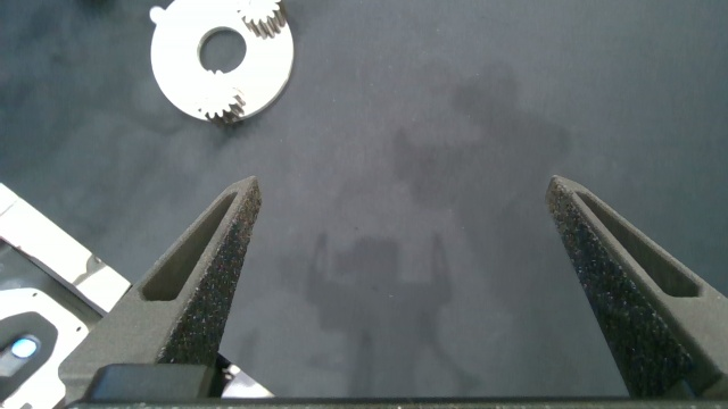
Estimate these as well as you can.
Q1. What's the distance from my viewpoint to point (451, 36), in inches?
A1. Point (451, 36) sits about 14.1 inches away.

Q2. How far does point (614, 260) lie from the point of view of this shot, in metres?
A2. Estimated at 0.087 metres.

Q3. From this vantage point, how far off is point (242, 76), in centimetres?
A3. It's 35.3 centimetres away.

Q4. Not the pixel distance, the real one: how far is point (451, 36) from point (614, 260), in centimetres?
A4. Roughly 32.4 centimetres.

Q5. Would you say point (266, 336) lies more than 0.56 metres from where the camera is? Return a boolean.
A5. false

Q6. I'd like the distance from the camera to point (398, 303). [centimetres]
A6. The depth is 34.3 centimetres.

